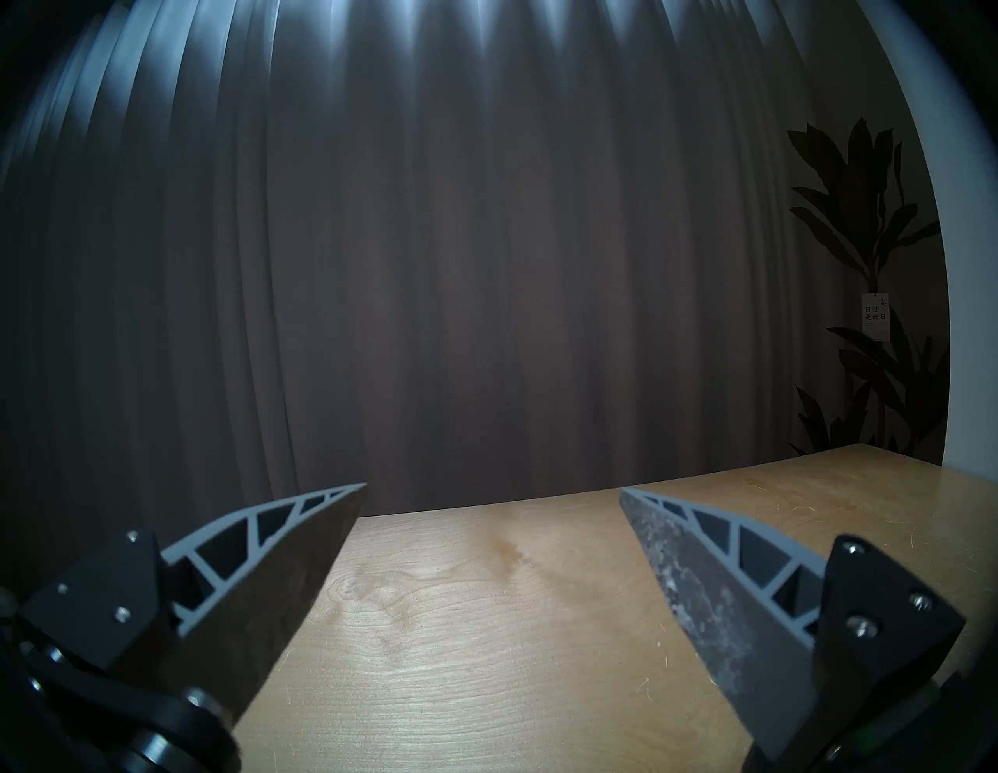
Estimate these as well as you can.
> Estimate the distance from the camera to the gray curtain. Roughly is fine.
1065 mm.
